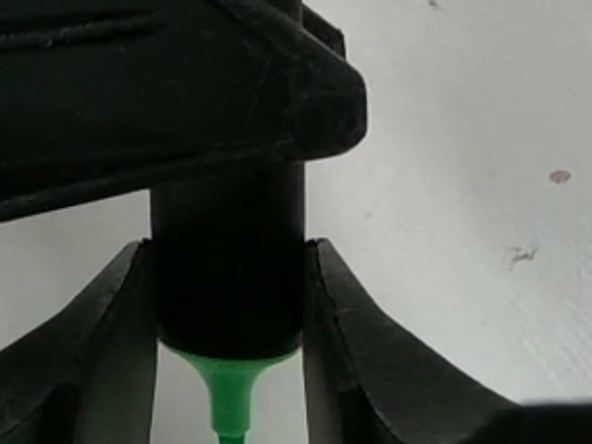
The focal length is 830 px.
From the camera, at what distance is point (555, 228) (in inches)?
10.10

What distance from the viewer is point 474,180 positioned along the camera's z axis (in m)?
0.266

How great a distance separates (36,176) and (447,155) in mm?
177

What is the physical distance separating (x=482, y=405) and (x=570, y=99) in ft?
0.650

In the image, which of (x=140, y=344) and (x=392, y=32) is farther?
(x=392, y=32)

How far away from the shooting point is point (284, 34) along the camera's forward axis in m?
0.116

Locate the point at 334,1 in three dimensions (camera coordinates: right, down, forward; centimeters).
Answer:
(1.3, -7.7, 28.4)

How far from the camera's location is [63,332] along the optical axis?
0.100 metres

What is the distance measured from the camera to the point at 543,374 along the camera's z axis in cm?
25.7

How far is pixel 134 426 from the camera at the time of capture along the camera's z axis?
0.109m

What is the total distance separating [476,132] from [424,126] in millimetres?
17

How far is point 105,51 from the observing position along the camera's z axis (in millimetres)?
112

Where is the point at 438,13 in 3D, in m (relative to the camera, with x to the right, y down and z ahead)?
(0.047, -0.069, 0.270)

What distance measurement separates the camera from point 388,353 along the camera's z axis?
3.69 inches

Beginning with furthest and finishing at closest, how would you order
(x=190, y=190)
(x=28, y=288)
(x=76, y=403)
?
1. (x=28, y=288)
2. (x=190, y=190)
3. (x=76, y=403)

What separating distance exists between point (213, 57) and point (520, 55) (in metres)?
0.171

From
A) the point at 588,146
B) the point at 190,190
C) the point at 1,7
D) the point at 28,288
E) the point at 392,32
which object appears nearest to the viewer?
the point at 1,7

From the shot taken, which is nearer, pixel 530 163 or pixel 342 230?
pixel 530 163

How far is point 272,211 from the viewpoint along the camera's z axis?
0.454 ft

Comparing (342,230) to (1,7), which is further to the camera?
(342,230)

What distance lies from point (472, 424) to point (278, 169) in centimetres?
7.2

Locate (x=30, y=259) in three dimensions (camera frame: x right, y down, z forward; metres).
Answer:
(-0.106, 0.015, 0.325)

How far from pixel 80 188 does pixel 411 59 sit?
0.591ft
